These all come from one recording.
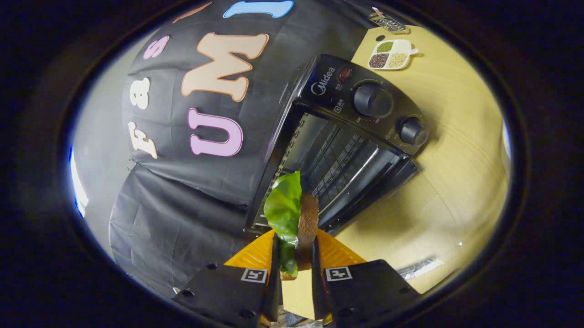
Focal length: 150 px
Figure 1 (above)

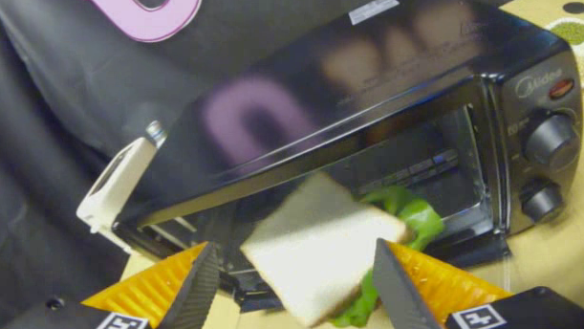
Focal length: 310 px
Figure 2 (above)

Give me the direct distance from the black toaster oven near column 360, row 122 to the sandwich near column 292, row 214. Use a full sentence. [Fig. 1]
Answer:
The distance of the black toaster oven near column 360, row 122 from the sandwich near column 292, row 214 is about 0.112 metres.
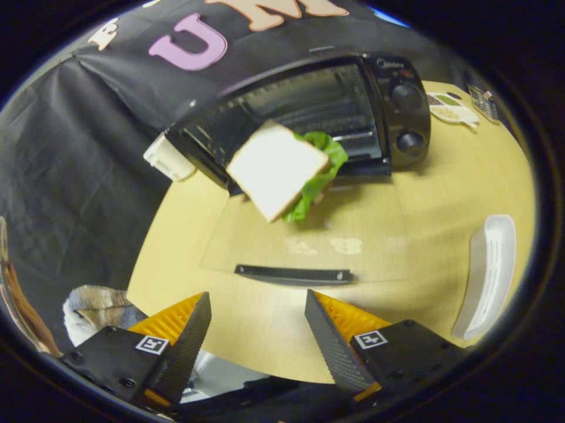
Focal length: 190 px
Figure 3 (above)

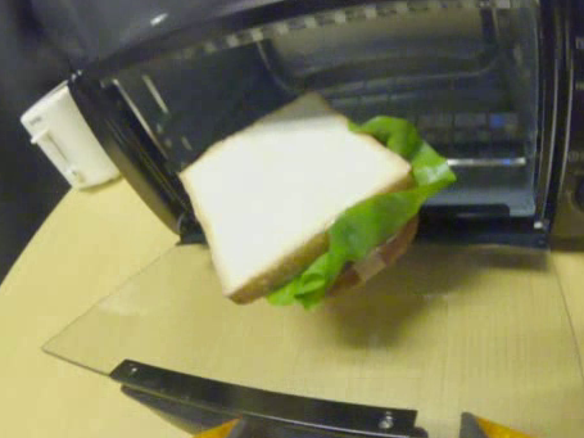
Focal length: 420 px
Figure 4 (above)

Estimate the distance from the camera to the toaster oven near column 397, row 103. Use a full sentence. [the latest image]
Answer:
From the lens, the toaster oven near column 397, row 103 is about 0.386 metres away.
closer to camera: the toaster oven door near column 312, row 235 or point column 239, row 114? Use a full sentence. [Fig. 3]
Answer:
Between the toaster oven door near column 312, row 235 and point column 239, row 114, the one closer to the camera is the toaster oven door near column 312, row 235.
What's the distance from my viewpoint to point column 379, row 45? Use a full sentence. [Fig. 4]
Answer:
The distance between the lens and point column 379, row 45 is 0.401 metres.
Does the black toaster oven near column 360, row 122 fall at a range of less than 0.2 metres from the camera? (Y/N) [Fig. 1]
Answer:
Y
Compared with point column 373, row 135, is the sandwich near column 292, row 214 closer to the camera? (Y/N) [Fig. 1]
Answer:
Y
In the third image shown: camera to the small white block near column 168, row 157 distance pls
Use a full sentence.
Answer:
Along the camera's viewing axis, the small white block near column 168, row 157 is 0.463 metres out.
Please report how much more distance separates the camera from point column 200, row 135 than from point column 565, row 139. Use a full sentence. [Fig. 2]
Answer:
The depth gap between point column 565, row 139 and the farther point column 200, row 135 is 0.144 metres.
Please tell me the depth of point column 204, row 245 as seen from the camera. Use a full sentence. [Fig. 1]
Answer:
Point column 204, row 245 sits 0.643 metres from the camera.
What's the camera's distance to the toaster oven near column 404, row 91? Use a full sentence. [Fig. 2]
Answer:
From the lens, the toaster oven near column 404, row 91 is about 0.139 metres away.
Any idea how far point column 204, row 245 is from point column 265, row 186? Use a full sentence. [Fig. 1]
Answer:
The segment joining point column 204, row 245 and point column 265, row 186 has a length of 0.823 metres.
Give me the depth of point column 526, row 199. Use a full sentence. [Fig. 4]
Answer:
Point column 526, row 199 lies at roughly 0.241 metres from the camera.
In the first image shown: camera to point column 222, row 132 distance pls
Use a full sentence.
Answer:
The z-distance from the camera to point column 222, row 132 is 0.649 metres.
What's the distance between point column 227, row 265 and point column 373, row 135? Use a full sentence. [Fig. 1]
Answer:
The distance separating point column 227, row 265 and point column 373, row 135 is roughly 0.176 metres.
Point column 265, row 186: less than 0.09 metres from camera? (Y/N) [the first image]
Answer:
N
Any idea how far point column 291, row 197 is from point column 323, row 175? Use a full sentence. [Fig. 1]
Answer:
Taking depth into account, point column 291, row 197 and point column 323, row 175 are 0.241 metres apart.
